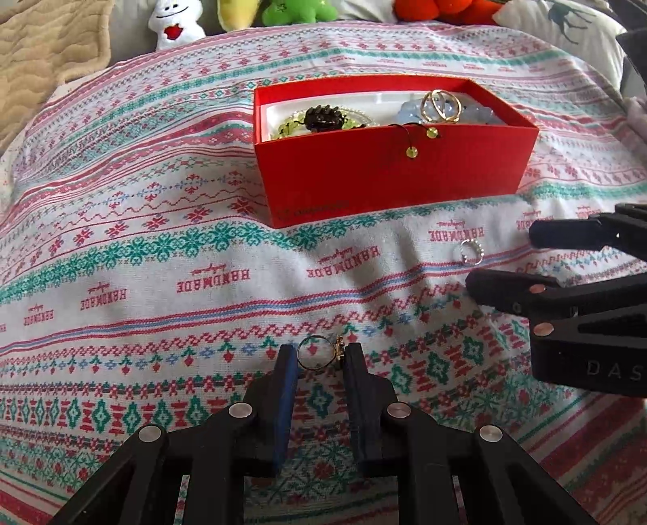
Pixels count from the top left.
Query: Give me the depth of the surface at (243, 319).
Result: ~13.5 cm
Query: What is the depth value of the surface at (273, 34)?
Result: ~35.2 cm
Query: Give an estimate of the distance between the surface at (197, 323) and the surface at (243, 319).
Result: ~2.4 cm
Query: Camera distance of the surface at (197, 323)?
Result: ~13.4 cm
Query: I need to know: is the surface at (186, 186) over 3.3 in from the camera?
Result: yep
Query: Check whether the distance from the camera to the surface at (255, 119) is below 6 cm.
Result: nope
